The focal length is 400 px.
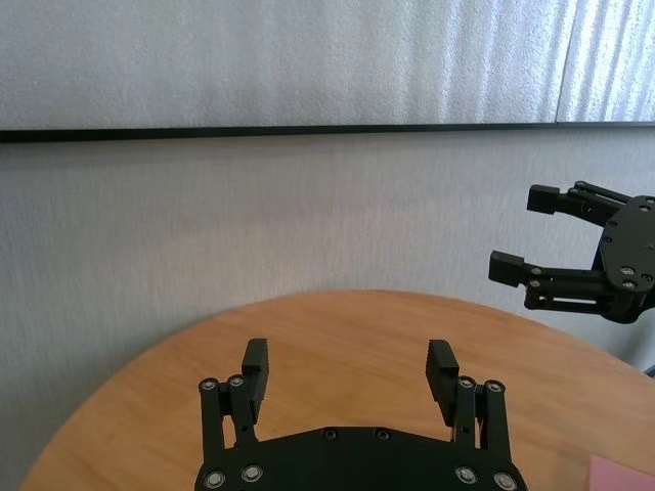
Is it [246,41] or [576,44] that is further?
[576,44]

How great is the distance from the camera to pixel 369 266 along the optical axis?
0.69 meters

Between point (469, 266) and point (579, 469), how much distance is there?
0.54 m

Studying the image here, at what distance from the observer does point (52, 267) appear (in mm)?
445

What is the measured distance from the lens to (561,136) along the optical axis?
867 millimetres

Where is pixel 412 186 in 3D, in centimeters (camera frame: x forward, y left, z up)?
(68.6, -15.4, 10.8)

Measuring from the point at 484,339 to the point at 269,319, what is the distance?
0.28 m

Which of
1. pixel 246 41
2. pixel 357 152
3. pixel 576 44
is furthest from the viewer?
pixel 576 44

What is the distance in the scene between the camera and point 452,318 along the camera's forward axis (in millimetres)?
547

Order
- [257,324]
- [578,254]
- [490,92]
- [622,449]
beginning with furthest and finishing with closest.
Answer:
[578,254], [490,92], [257,324], [622,449]

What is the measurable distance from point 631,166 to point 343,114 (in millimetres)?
956

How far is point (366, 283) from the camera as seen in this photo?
27.37 inches

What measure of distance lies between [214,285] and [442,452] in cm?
48.5

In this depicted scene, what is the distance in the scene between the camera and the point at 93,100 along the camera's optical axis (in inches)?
15.52

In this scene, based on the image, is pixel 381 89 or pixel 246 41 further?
pixel 381 89

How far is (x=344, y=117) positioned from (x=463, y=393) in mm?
474

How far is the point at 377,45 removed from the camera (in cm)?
54.4

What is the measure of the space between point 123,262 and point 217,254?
11.6 cm

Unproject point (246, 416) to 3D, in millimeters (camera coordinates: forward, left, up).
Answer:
(131, 25, -55)

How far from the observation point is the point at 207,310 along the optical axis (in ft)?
1.83

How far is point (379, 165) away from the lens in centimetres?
63.6

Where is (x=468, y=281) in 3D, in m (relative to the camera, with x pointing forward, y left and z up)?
(0.840, -0.305, -0.067)

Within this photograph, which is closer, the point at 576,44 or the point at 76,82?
the point at 76,82
